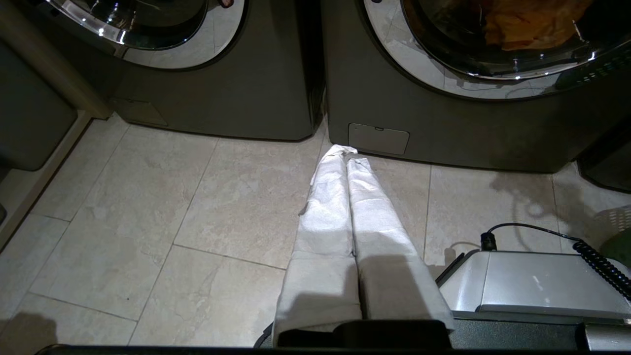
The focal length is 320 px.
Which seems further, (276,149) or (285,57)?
(276,149)

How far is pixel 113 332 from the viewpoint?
953 millimetres

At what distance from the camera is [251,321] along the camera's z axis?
89.8cm

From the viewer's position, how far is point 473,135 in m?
0.869

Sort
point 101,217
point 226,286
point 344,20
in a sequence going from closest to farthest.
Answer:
point 344,20 → point 226,286 → point 101,217

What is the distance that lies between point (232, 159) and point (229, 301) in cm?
49.2

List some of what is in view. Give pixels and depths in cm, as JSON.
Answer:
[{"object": "laundry basket", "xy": [614, 232], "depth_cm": 89.7}]

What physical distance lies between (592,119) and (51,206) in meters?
1.718

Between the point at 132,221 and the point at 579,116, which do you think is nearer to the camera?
the point at 579,116

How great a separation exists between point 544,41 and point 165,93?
1.032m

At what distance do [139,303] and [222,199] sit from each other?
39.8 cm

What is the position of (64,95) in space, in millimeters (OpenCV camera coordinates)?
(-993, -345, 1290)

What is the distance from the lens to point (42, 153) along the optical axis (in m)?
1.246

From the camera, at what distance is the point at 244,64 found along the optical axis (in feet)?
2.780

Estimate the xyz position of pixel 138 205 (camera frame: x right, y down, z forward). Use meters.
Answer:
(-0.623, 0.084, 1.153)

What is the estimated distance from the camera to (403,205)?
39.40 inches

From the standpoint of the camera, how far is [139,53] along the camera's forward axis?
87.7 centimetres

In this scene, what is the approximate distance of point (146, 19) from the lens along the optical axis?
82.0cm
